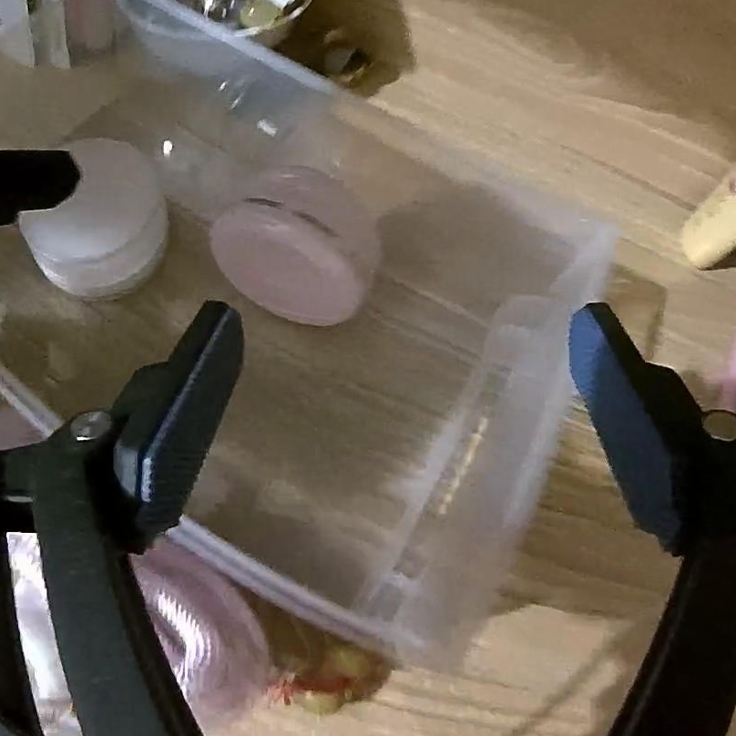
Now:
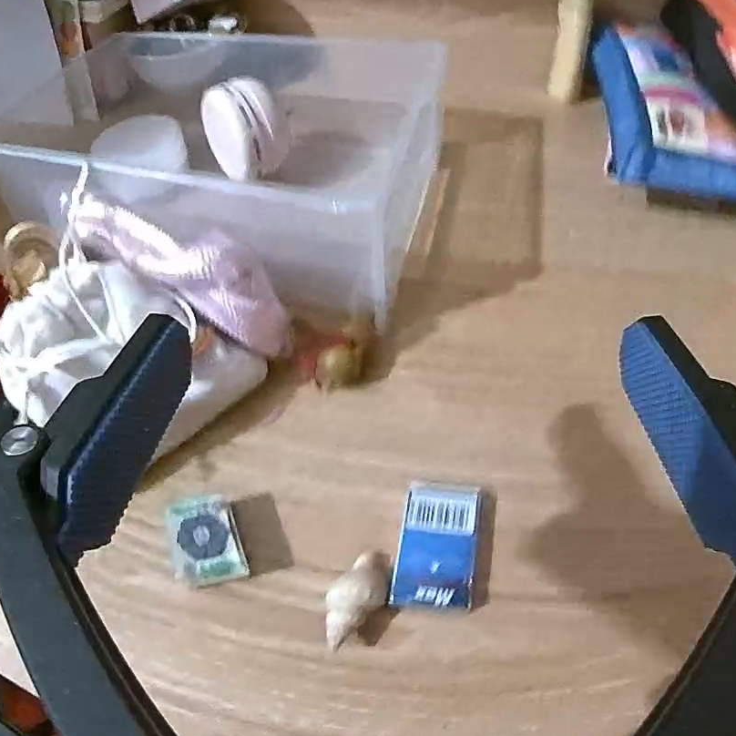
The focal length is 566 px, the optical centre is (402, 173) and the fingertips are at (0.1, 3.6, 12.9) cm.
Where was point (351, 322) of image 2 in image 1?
[354, 651]
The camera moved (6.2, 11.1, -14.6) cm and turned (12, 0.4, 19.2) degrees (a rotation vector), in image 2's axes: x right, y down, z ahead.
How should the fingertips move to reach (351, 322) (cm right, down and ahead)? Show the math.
In image 1: (354, 651)
Lens distortion: too large to triangulate
Depth by eye ≈ 24.4 cm
Right of the camera ≈ -2.3 cm
Down from the camera ≈ 6.6 cm
From the fingertips = (right, down, depth) − fingertips = (-2.3, 6.6, 24.4) − (0.1, 3.6, 12.9) = (-2.4, 3.0, 11.5) cm
Is that point where the fingertips would close? no
